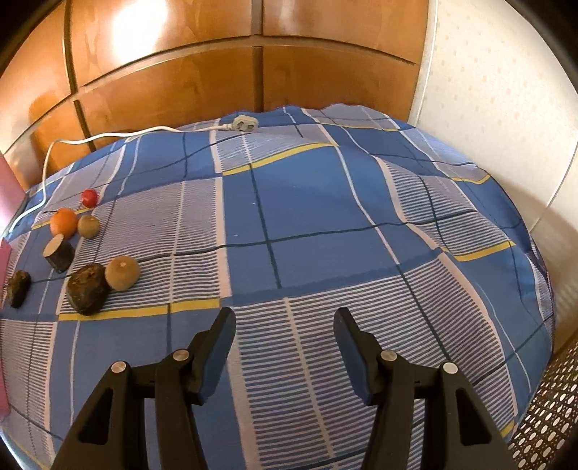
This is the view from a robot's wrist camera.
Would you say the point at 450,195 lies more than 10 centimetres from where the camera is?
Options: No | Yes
Yes
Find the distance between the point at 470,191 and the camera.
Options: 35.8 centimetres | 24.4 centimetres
24.4 centimetres
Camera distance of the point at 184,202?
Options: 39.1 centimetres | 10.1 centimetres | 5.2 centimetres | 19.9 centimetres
19.9 centimetres
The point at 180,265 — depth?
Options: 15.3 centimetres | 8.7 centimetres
15.3 centimetres
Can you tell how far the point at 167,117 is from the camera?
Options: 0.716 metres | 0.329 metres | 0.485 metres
0.329 metres
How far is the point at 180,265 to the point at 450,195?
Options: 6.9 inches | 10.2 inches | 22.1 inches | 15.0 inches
10.2 inches
